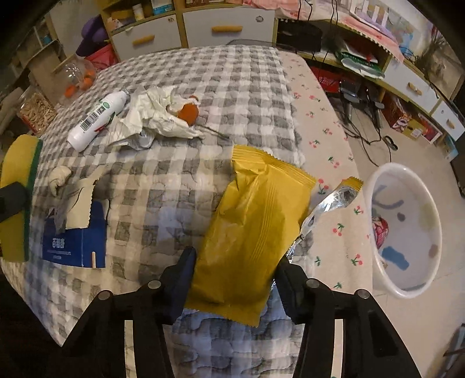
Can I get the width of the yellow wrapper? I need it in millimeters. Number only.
49
